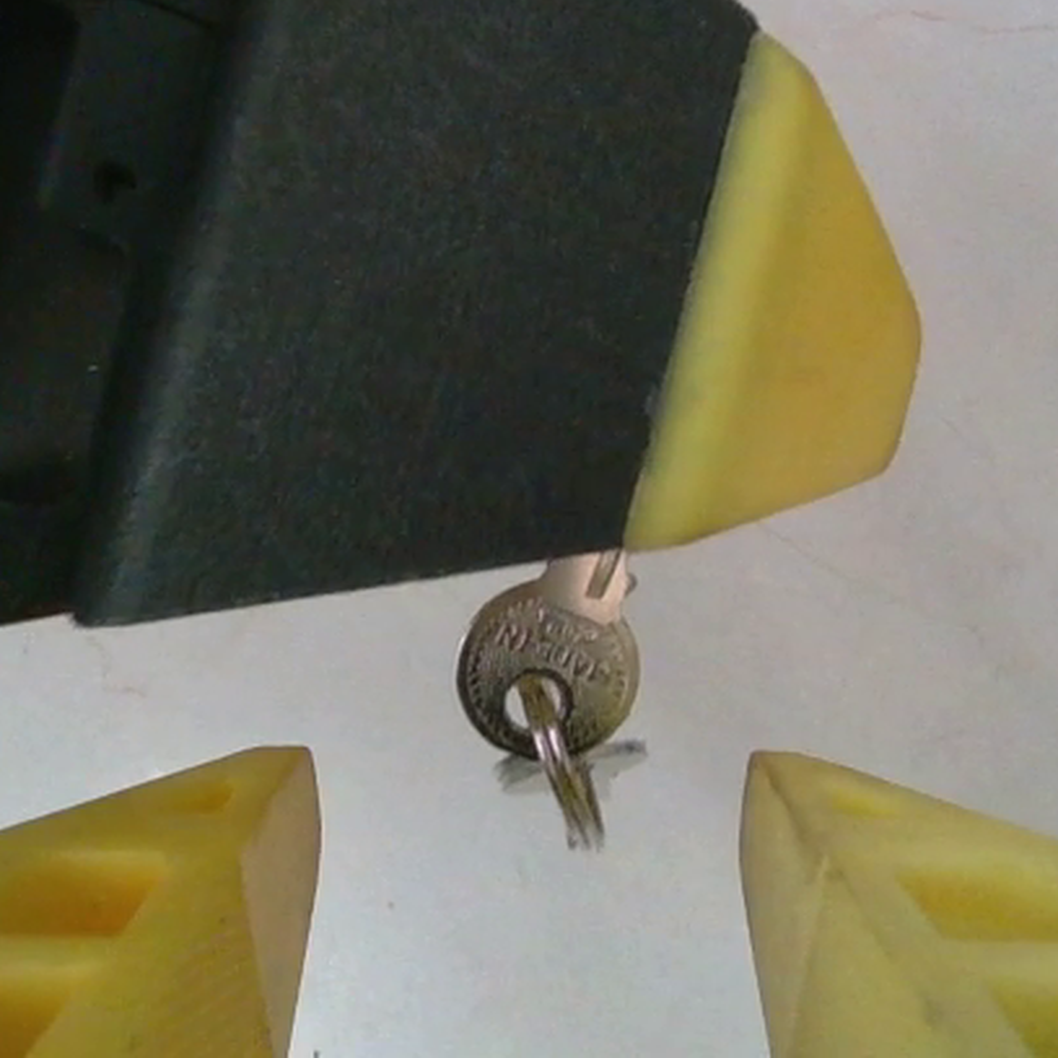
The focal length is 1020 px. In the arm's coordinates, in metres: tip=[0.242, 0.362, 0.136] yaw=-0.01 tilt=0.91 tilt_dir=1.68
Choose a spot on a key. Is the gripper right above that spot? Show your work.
Key: pixel (548, 657)
Going straight down, the gripper lands at: (621, 860)
Offset right in the image ≈ 0.001 m
Offset up in the image ≈ 0.015 m
Image right, in the arm's axes = (cos(yaw), sin(yaw)) = (cos(-0.01), sin(-0.01)) = (1.000, -0.010)
Image up, in the arm's axes = (-sin(yaw), cos(yaw)) = (0.010, 1.000)
Move = offset right × image right + offset up × image up = 0.001 × (1.000, -0.010) + 0.015 × (0.010, 1.000) = (0.001, 0.015) m
Goal = tip + move = (0.242, 0.362) + (0.001, 0.015) = (0.243, 0.377) m
Distance to move = √(0.001² + 0.015²) = 0.015 m
Lined up (within 0.02 m)? 0.015 < 0.02, so yes
